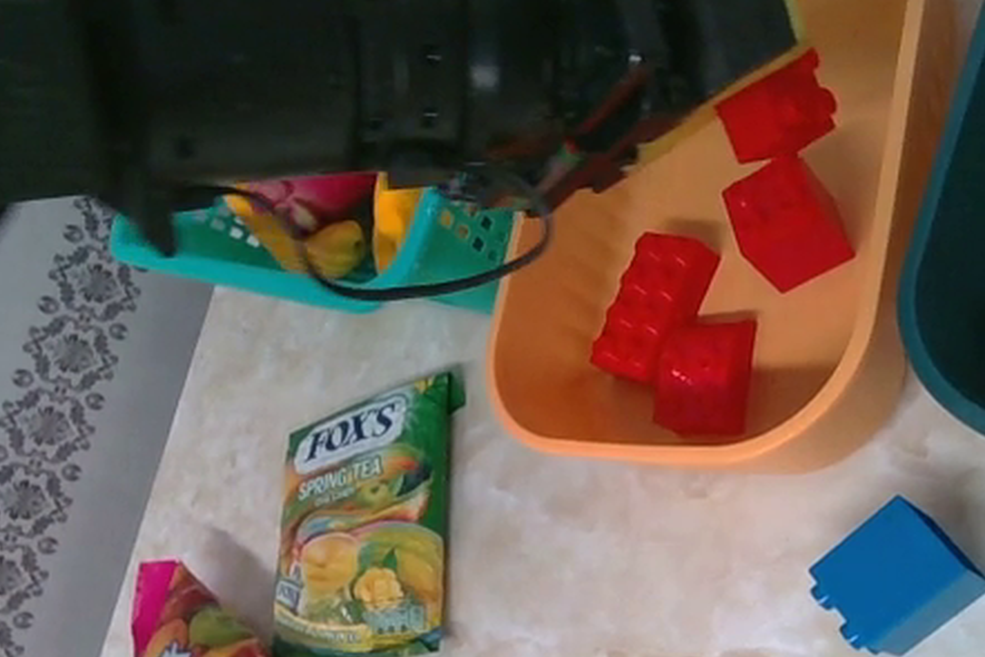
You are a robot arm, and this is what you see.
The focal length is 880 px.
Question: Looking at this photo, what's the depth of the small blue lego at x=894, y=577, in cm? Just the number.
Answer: 27.1

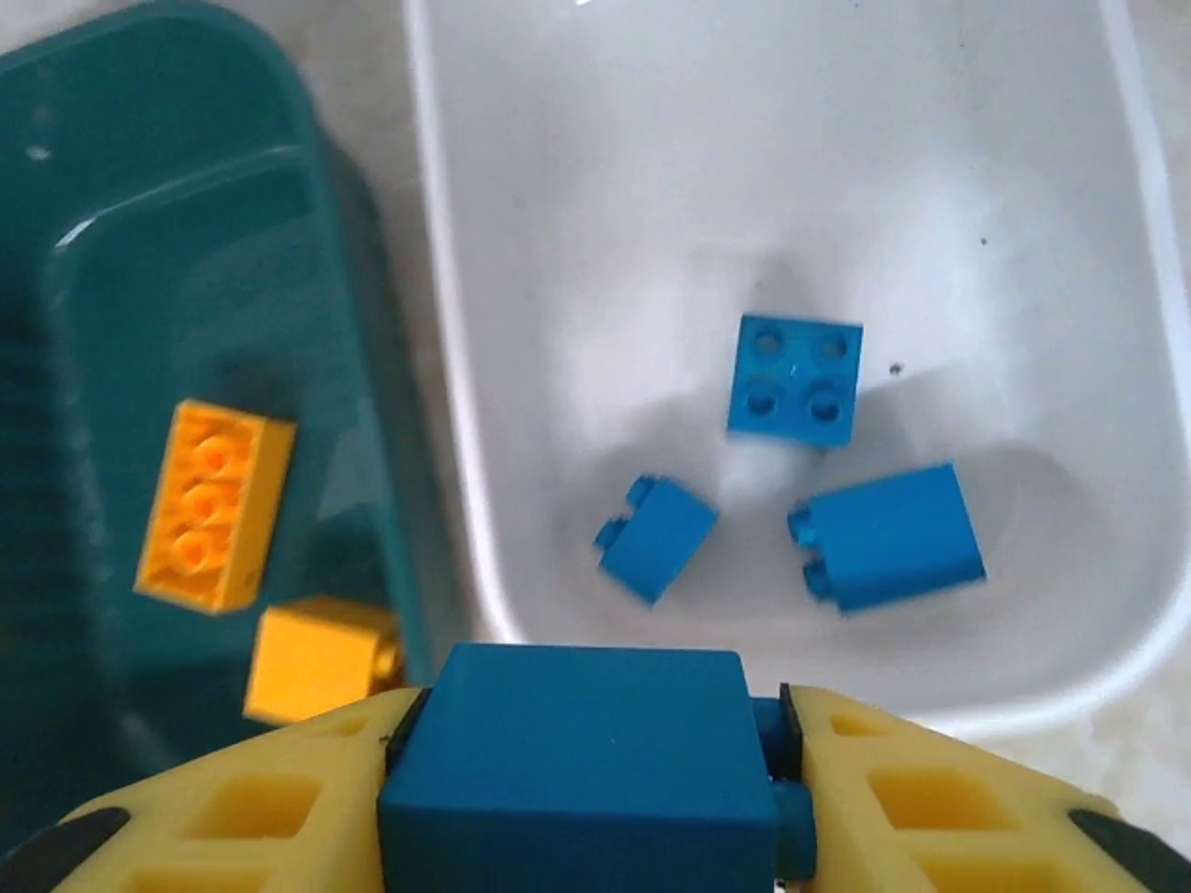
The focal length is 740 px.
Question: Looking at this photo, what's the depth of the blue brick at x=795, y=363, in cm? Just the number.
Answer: 19.2

